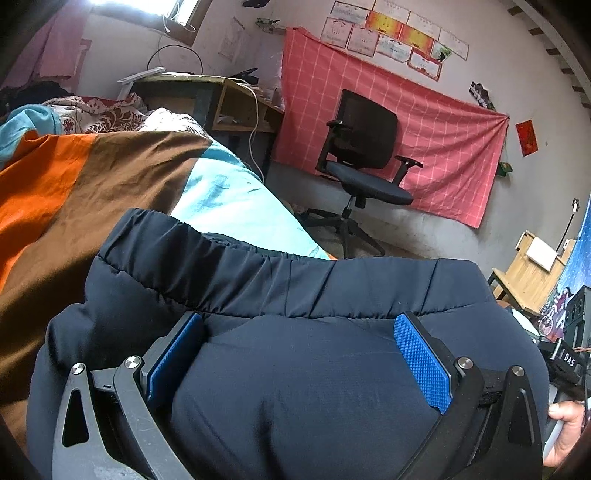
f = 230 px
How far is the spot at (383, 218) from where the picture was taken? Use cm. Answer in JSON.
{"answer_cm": 167.2}
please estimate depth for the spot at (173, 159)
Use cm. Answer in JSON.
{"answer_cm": 22.5}
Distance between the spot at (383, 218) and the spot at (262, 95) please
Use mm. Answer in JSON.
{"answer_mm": 1234}
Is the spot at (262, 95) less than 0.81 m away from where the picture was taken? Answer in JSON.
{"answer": false}
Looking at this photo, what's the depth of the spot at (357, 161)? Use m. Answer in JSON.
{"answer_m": 1.361}
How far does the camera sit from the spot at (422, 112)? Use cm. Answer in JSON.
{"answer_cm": 122.4}
